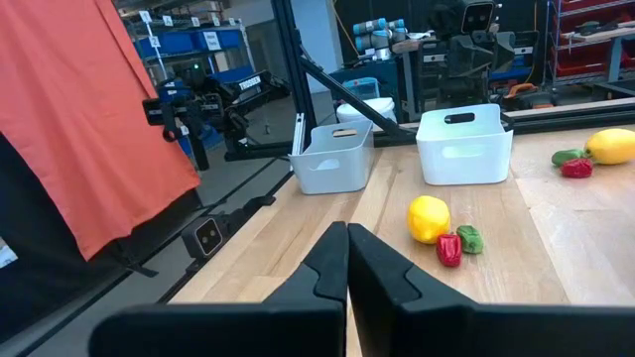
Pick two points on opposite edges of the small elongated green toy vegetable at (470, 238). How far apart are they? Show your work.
Physical span: about 3.2 cm
Endpoints: (466, 225), (475, 253)
Apparent span = sqrt((475 - 466)^2 + (253 - 225)^2) = 29 px
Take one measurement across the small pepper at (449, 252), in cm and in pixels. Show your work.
Physical span: about 3.5 cm
Endpoints: (449, 234), (449, 266)
Apparent span = 266 - 234 = 32 px
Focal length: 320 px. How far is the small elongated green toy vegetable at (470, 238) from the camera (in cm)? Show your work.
Distance from the camera = focal length * physical span / apparent span = 320 * 3.2 / 29 = 35.3 cm
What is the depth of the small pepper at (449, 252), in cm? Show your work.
Distance from the camera = focal length * physical span / apparent span = 320 * 3.5 / 32 = 35.0 cm
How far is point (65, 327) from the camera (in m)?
1.751
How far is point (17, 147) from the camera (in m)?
1.642
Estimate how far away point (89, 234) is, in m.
1.950
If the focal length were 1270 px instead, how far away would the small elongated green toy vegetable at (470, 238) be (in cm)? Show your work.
Distance from the camera = focal length * physical span / apparent span = 1270 * 3.2 / 29 = 140.1 cm
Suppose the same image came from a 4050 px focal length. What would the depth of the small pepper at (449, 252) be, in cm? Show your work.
Distance from the camera = focal length * physical span / apparent span = 4050 * 3.5 / 32 = 443.0 cm
